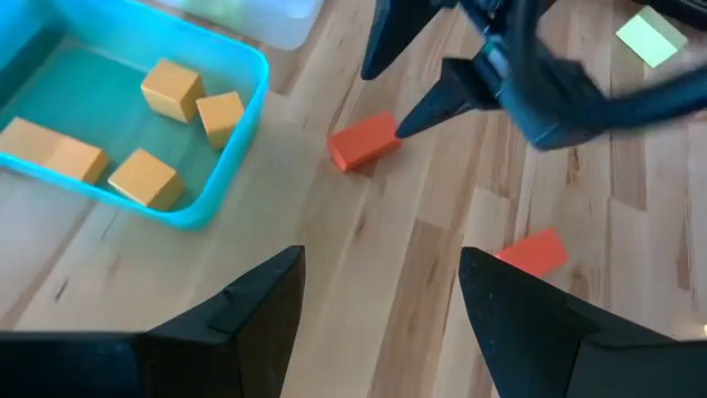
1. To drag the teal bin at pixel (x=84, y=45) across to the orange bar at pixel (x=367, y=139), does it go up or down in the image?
Down
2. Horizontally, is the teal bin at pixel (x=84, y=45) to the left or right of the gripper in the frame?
Left
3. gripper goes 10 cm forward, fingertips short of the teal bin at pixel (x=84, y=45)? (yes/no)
Yes
